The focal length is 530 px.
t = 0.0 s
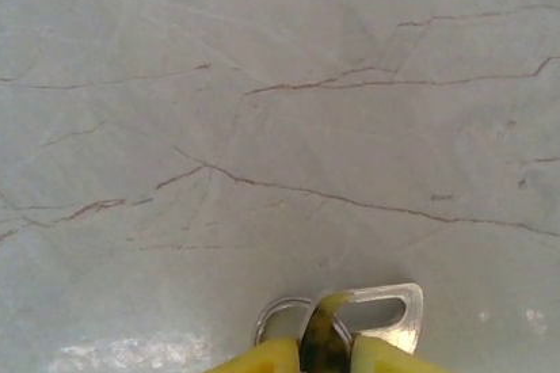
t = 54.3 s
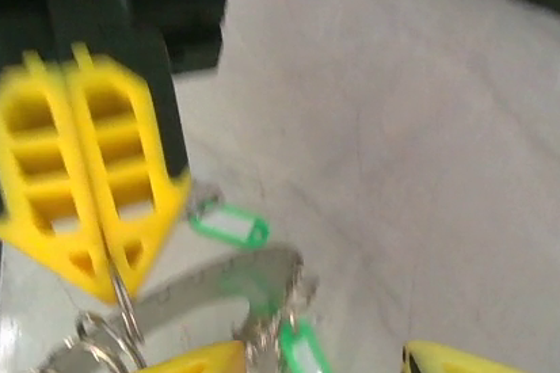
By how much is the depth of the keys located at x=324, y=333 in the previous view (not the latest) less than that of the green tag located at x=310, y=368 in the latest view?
6.6 inches

